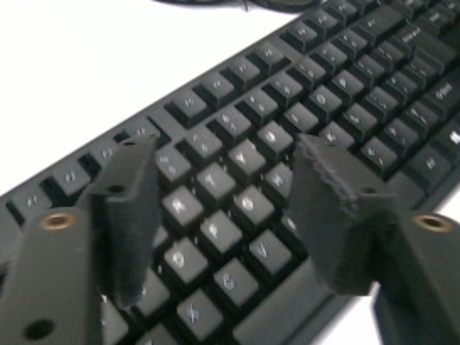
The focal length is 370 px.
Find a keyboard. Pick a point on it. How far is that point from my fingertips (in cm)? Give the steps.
Where the fingertips would meet: at (216, 182), depth ≈ 10.8 cm
Keyboard: at (401, 76), depth ≈ 19.6 cm
Ahead = object depth − fingertip depth = 19.6 − 10.8 = 8.8 cm
Right of the fingertips ≈ 10.4 cm
Down from the fingertips ≈ -6.1 cm
Distance = √(ahead² + right² + down²) = √(8.8² + 10.4² + (-6.1)²) = 14.9 cm
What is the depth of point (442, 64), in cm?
20.2
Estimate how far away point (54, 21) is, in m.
0.237
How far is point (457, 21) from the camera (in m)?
0.227
